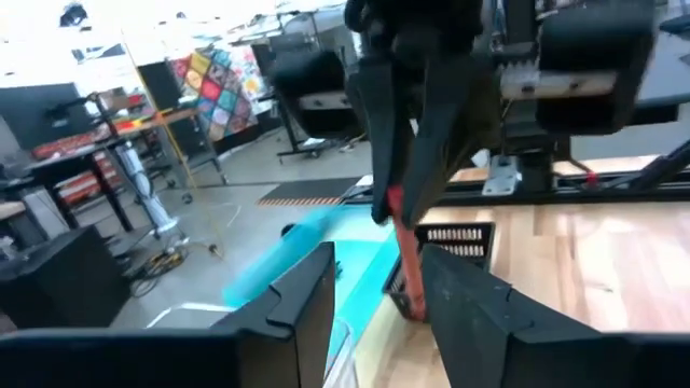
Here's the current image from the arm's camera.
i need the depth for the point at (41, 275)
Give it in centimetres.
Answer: 176.7
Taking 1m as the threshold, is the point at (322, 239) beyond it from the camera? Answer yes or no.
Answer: no
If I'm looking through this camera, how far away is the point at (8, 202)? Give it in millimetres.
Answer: 2367
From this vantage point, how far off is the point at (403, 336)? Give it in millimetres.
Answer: 397
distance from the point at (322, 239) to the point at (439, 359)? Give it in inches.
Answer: 13.1
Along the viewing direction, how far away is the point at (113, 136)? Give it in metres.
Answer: 2.929
